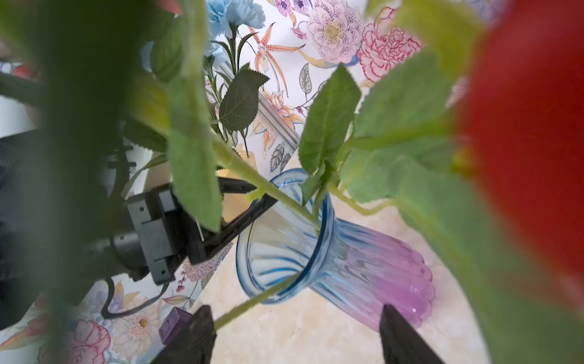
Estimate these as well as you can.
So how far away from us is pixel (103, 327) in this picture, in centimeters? 59.9
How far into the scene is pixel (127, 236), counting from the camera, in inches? 7.3
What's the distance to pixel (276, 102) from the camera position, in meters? 0.700
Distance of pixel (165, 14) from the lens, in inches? 2.8
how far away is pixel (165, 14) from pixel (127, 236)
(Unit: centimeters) 16.6
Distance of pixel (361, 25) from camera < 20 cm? no
